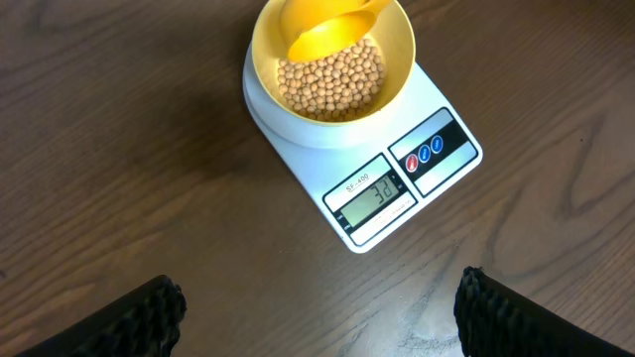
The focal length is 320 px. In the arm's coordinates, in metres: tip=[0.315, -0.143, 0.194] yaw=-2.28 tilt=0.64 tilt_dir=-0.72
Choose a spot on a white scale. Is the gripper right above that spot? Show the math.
White scale: pixel (371, 182)
Spot straight below the gripper: (316, 256)
Error right in the image ~ 0.047 m
Error up in the image ~ 0.064 m
Image right, in the arm's axes = (cos(yaw), sin(yaw)) = (cos(-2.28), sin(-2.28)) = (-0.651, -0.759)
Image up, in the arm's axes = (-sin(yaw), cos(yaw)) = (0.759, -0.651)
Move = error right * image right + error up * image up = 0.047 * (-0.651, -0.759) + 0.064 * (0.759, -0.651) = (0.018, -0.077) m
Goal = tip + move = (0.315, -0.143) + (0.018, -0.077) = (0.333, -0.220) m
Length of the move = sqrt(0.018**2 + (-0.077)**2) = 0.079 m
Lined up (within 0.02 m)? 0.079 >= 0.02, so no
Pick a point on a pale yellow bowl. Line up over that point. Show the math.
Pale yellow bowl: pixel (391, 35)
Spot straight below the gripper: (316, 256)
Error right in the image ~ 0.057 m
Error up in the image ~ 0.176 m
Image right, in the arm's axes = (cos(yaw), sin(yaw)) = (cos(-2.28), sin(-2.28)) = (-0.651, -0.759)
Image up, in the arm's axes = (-sin(yaw), cos(yaw)) = (0.759, -0.651)
Move = error right * image right + error up * image up = 0.057 * (-0.651, -0.759) + 0.176 * (0.759, -0.651) = (0.096, -0.158) m
Goal = tip + move = (0.315, -0.143) + (0.096, -0.158) = (0.411, -0.301) m
Length of the move = sqrt(0.096**2 + (-0.158)**2) = 0.185 m
Lined up before the move (within 0.02 m)? 0.185 >= 0.02, so no
